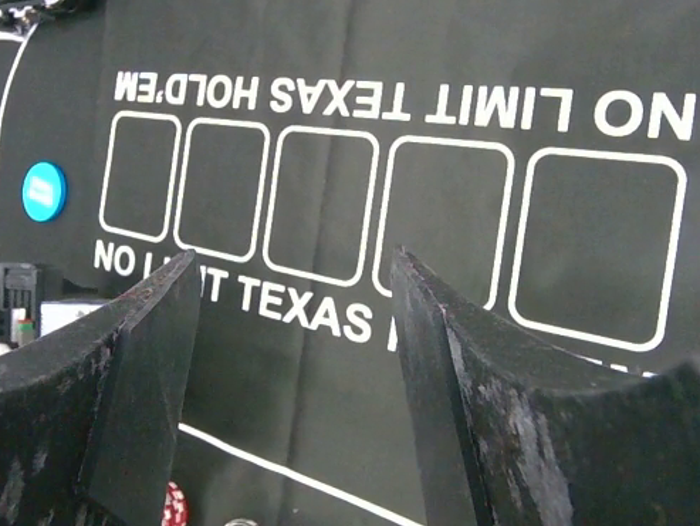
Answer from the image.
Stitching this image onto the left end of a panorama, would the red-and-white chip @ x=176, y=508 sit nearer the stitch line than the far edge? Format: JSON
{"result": "no"}
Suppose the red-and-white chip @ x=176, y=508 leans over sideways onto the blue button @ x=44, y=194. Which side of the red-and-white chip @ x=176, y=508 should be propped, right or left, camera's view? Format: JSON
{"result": "left"}
